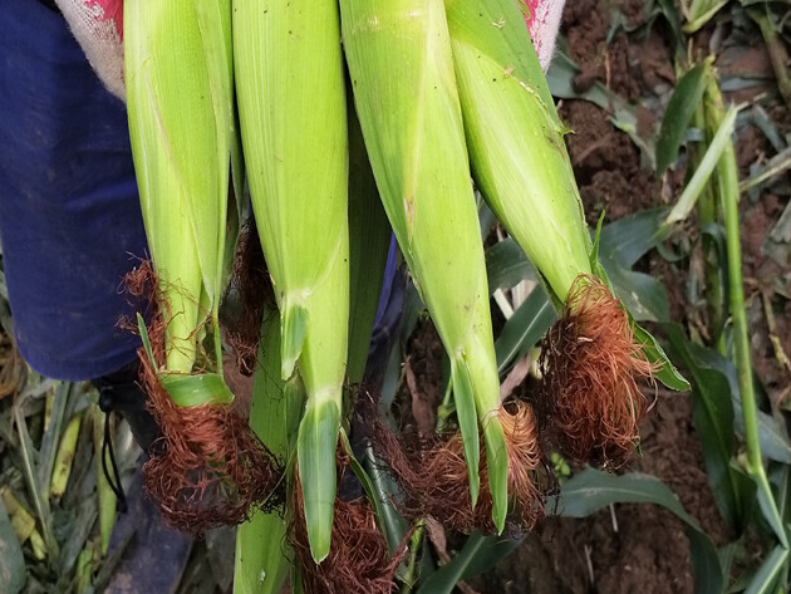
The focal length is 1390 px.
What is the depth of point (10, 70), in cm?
95.1
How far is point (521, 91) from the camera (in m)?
0.660
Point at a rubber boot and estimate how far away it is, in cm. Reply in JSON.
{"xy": [138, 533], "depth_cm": 125.8}
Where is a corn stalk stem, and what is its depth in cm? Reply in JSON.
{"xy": [740, 313], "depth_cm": 125.4}
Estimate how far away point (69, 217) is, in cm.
102.2
